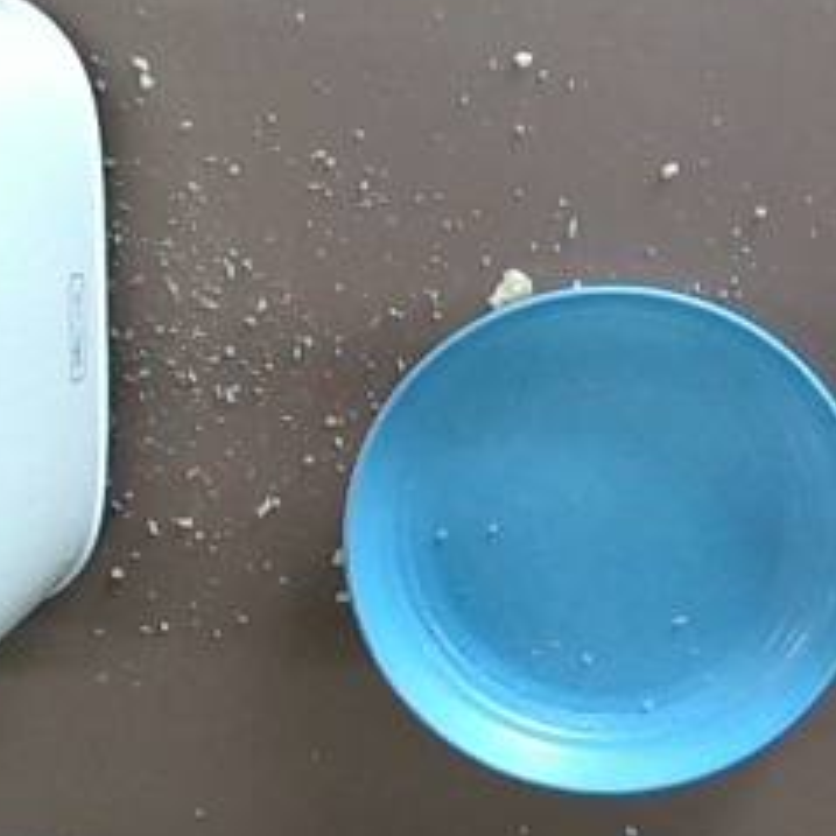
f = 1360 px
### The blue plate at <610, 526> would end up on which side, left or right, if the picture were turned through 180°?
Left.

### Starting from the centre of the picture, which direction leads away from the blue plate at <610, 526>, right or left?
Left.

